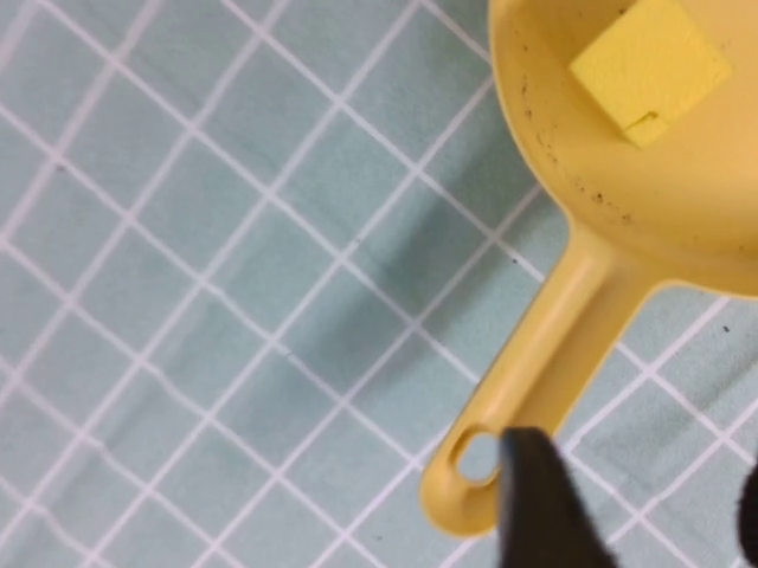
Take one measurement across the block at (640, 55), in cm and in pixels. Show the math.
Physical size ≈ 4.2 cm
Edges: (613, 24), (689, 111)
Apparent size = √((689 - 613)² + (111 - 24)²) = 116 px
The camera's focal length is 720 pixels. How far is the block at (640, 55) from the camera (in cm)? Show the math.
Distance from the camera = focal length · physical size / apparent size = 720 · 4.2 / 116 = 26.1 cm
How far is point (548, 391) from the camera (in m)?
0.26
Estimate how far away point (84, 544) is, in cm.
37.1
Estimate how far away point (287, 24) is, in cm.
30.6
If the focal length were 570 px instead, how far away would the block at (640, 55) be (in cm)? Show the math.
Distance from the camera = focal length · physical size / apparent size = 570 · 4.2 / 116 = 20.6 cm
